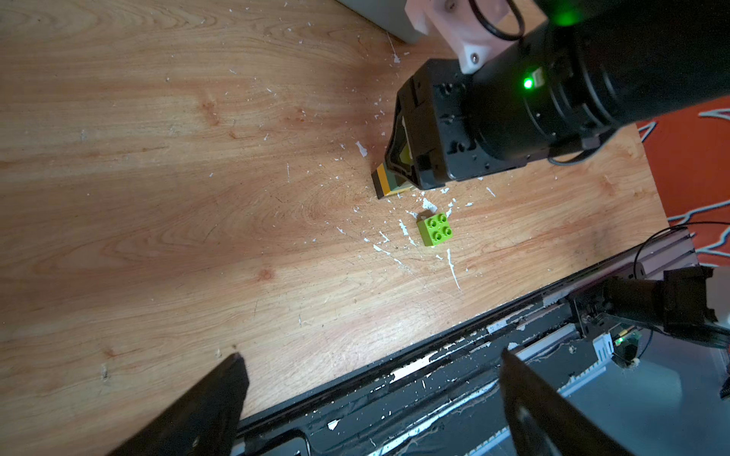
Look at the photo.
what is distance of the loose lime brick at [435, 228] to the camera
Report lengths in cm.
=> 30.9 centimeters.
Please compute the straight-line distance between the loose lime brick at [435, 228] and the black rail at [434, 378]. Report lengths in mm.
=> 167 millimeters.
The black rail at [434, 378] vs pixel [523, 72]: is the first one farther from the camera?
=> Yes.
